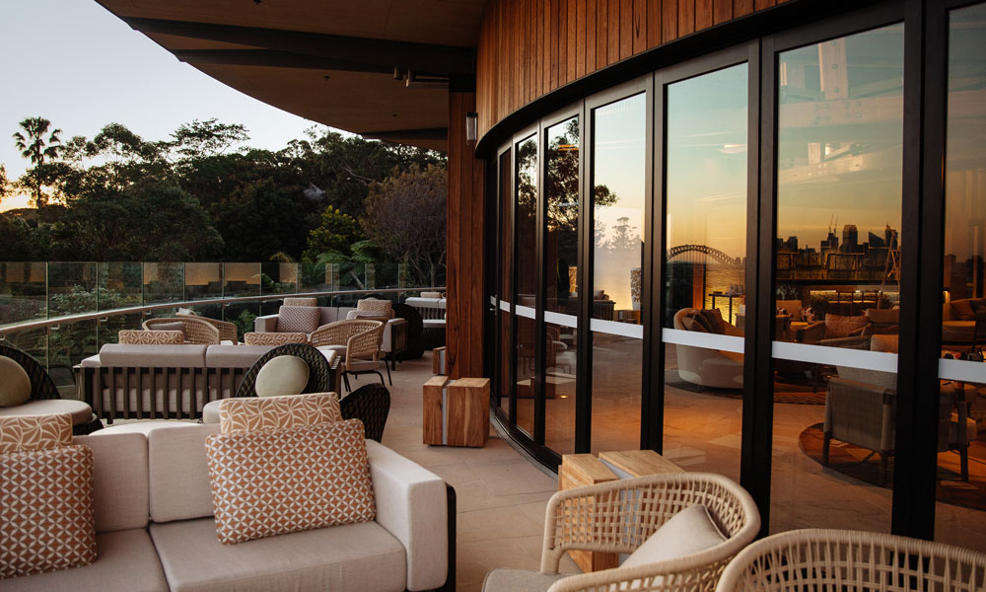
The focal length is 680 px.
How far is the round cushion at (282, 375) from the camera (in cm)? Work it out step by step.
Opposite edges: (256, 375), (309, 375)
Real size: about 30.2 cm
Size in pixels = 309 - 256 = 53 px
Depth = focal length * real size / size in pixels = 680 * 30.2 / 53 = 387.5 cm
